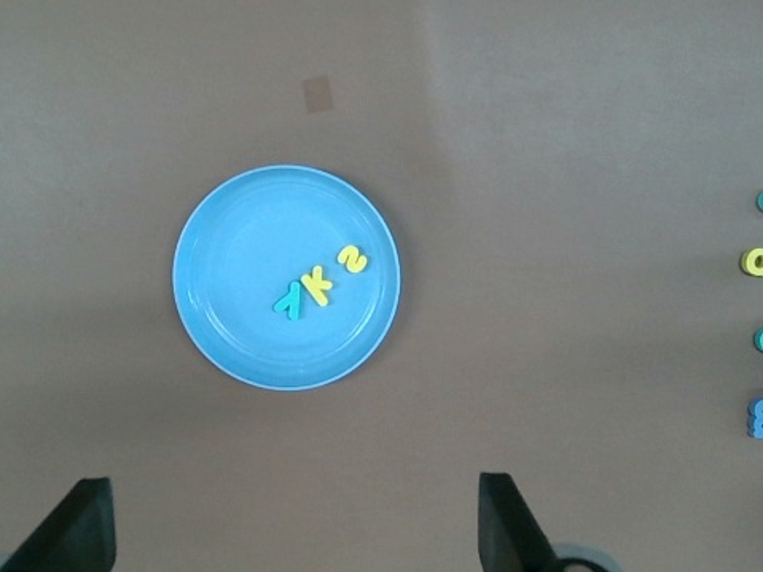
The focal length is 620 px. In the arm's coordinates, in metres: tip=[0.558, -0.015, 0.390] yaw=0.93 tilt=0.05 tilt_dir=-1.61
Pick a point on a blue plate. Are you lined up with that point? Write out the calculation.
Blue plate: pixel (223, 313)
Where the gripper would land: (343, 273)
Offset right in the picture ≈ -0.108 m
Offset up in the picture ≈ -0.034 m
Picture right, in the arm's axes = (cos(yaw), sin(yaw)) = (cos(0.93), sin(0.93)) = (0.598, 0.802)
Picture up, in the arm's axes = (-sin(yaw), cos(yaw)) = (-0.802, 0.598)
Move = offset right * picture right + offset up * picture up = -0.108 * (0.598, 0.802) + (-0.034) * (-0.802, 0.598) = (-0.037, -0.107) m
Goal = tip + move = (0.558, -0.015) + (-0.037, -0.107) = (0.521, -0.122) m
Distance to move = sqrt((-0.037)^2 + (-0.107)^2) = 0.113 m
Lined up (within 0.02 m)? 0.113 >= 0.02, so no
